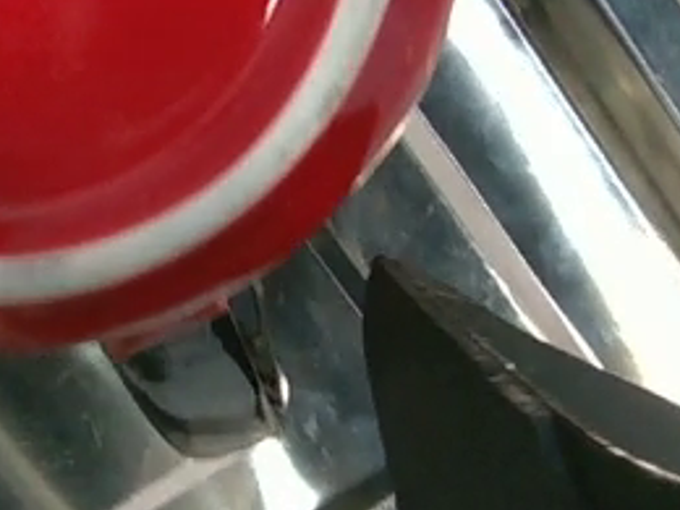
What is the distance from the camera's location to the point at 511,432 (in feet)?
0.300

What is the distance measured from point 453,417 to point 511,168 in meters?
0.089

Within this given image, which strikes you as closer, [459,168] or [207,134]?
[207,134]

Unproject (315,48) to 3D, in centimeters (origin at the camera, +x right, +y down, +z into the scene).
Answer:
(-0.2, -1.6, 8.0)

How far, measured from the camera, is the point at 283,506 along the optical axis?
188 mm

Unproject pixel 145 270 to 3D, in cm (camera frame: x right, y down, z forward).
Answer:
(-1.6, 0.1, 8.2)

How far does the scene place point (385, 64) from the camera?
8.2 centimetres

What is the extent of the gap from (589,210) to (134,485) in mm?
91

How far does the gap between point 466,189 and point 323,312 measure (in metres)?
0.057

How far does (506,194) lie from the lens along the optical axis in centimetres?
17.6

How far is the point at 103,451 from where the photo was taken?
7.12 inches

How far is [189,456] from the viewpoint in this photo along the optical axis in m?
0.181

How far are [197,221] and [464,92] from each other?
0.096 metres

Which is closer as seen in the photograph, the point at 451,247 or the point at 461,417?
the point at 461,417

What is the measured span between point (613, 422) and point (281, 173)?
0.112 feet

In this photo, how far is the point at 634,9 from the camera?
16.2cm

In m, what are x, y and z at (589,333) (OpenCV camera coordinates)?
(0.041, 0.013, 0.184)

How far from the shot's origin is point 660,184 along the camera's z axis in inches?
6.94

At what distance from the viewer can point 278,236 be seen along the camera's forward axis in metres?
0.085

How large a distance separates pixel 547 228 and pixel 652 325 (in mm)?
25
